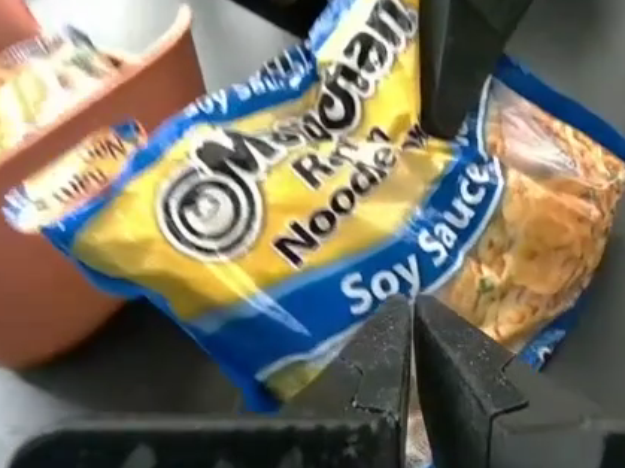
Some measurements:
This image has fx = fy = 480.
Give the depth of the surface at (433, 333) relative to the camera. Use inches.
3.2 inches
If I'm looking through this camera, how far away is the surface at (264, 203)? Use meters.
0.112 meters
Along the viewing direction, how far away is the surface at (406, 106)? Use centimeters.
12.2 centimeters
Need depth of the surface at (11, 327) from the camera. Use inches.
6.7 inches
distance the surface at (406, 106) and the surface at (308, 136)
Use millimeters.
27 millimeters
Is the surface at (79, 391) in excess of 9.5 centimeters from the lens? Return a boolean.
true
